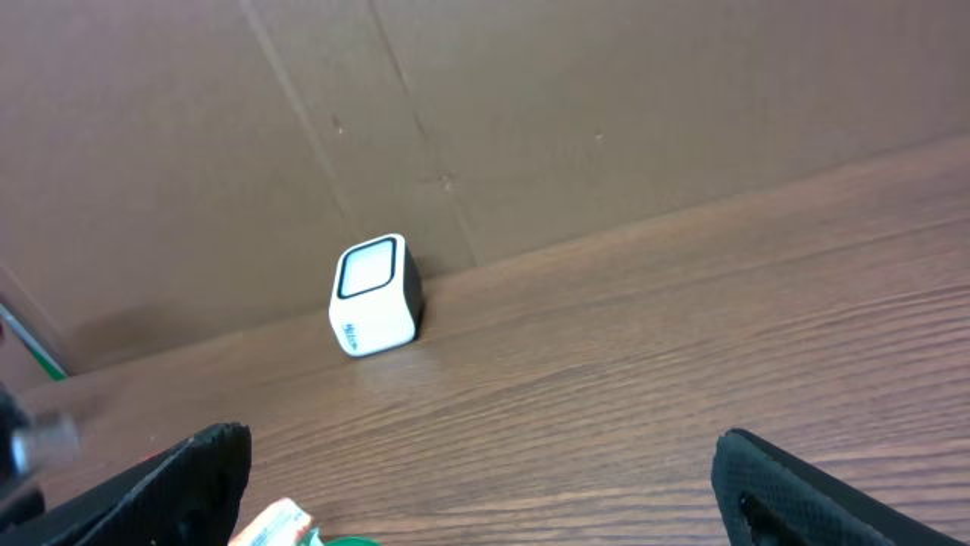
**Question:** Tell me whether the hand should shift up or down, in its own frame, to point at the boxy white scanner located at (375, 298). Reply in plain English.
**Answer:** You'd move down.

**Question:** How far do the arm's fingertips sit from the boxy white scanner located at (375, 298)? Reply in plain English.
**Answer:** I'd put it at 44.3 centimetres.

